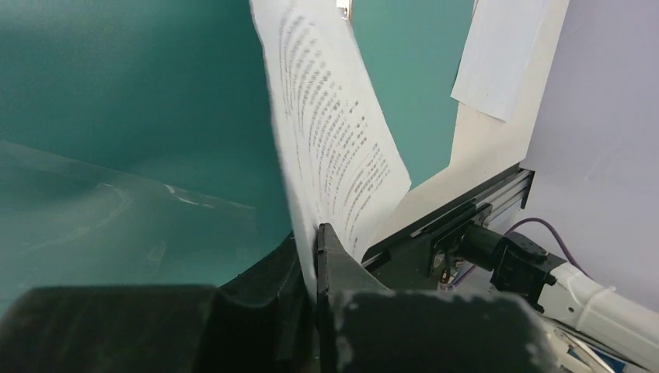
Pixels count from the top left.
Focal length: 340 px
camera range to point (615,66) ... 58.8 cm.
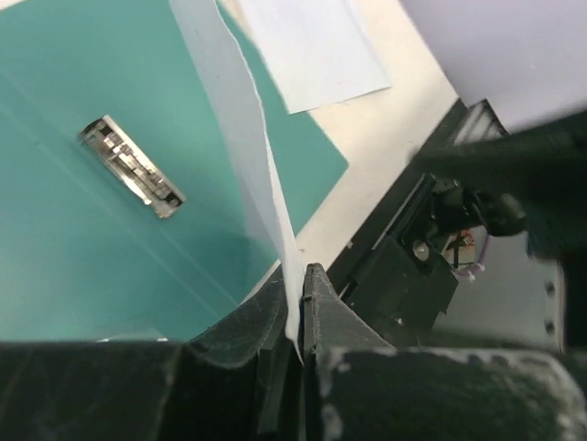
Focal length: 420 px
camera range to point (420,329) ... 52.6 cm.
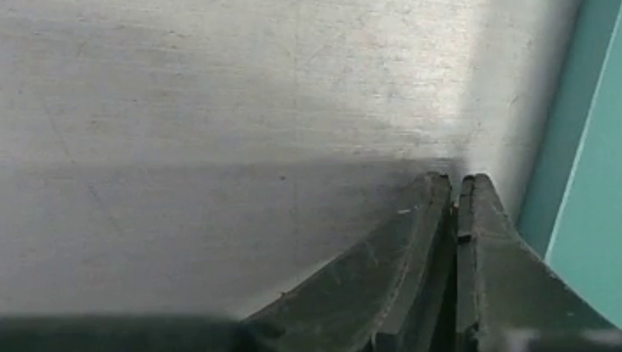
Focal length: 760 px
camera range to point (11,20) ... 10.7 cm.
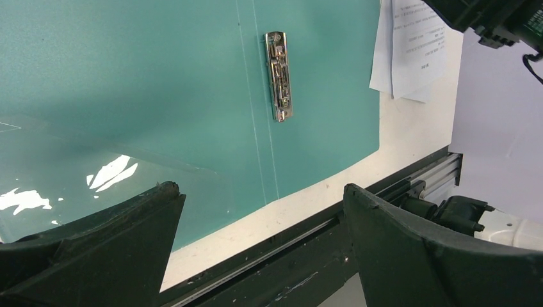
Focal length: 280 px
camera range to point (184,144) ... 27.3 cm.
